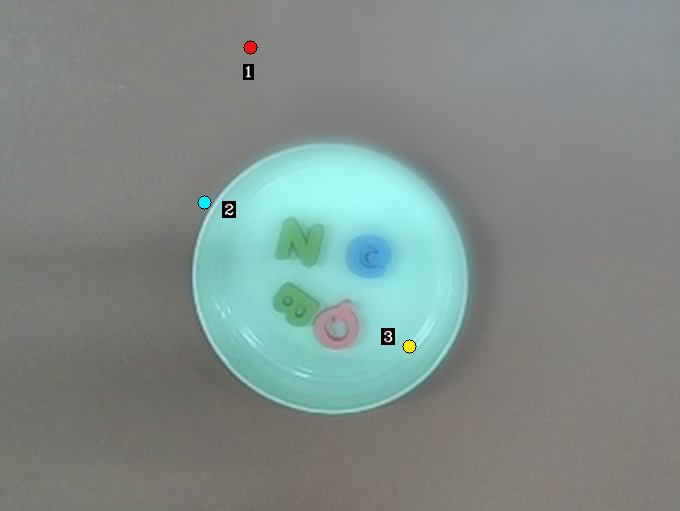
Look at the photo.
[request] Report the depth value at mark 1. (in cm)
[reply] 59.4 centimeters, roughly.
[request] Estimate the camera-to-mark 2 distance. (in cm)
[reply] I'd estimate 61.7 centimeters.
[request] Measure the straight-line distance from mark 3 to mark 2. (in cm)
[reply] ~18.6 centimeters
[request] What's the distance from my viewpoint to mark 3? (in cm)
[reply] Roughly 60.6 centimeters from the viewpoint.
